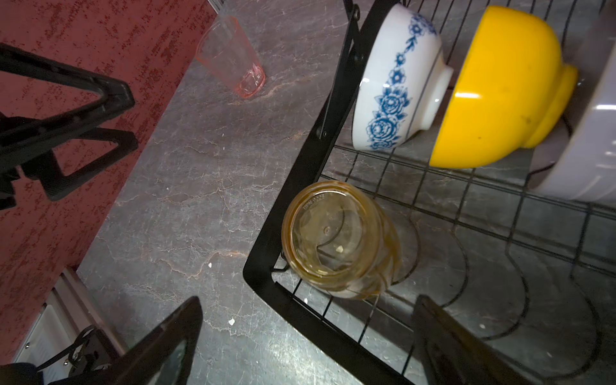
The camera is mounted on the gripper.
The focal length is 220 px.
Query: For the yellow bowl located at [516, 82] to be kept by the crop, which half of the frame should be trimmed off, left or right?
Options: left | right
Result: left
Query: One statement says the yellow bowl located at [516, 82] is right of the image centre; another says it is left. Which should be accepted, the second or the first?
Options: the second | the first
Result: the first
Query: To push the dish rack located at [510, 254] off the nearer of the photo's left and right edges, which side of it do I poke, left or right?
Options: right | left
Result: left
